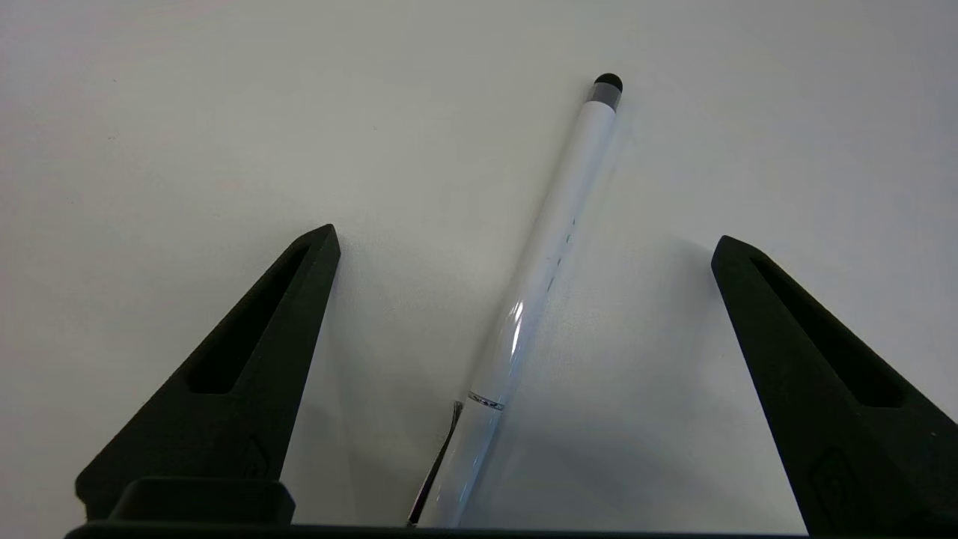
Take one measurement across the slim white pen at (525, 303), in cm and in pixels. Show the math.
True size ~ 1.0 cm
Edges: (505, 295), (541, 310)
Size in the image = sqrt((541 - 505)**2 + (310 - 295)**2) = 39 px
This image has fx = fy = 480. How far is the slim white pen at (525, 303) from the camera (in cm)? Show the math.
Distance from the camera = focal length * true size / size in the image = 480 * 1.0 / 39 = 12.3 cm
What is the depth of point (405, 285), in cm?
13.1
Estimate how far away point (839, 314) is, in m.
0.13
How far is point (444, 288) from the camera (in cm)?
13.2
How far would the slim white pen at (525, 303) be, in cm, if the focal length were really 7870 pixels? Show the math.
Distance from the camera = focal length * true size / size in the image = 7870 * 1.0 / 39 = 201.8 cm
